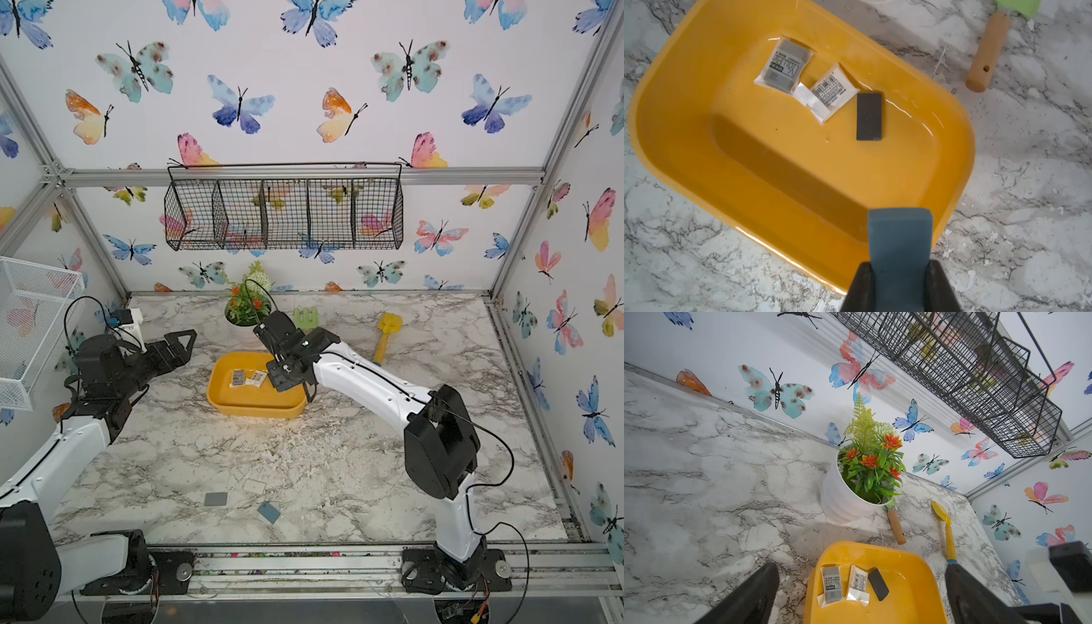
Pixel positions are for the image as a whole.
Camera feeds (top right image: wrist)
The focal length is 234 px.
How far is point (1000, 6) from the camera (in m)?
0.259
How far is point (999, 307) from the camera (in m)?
0.240
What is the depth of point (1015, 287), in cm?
24.2
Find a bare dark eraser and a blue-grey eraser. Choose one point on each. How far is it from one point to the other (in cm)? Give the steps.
Bare dark eraser: at (869, 116), depth ≈ 23.5 cm
Blue-grey eraser: at (900, 243), depth ≈ 8.5 cm
Gap in the image plane ≈ 6.5 cm
Depth gap = 23.5 - 8.5 = 15.0 cm
Straight-line distance = √(gap in the image plane² + depth gap²) = √(6.5² + 15.0²) = 16.3 cm
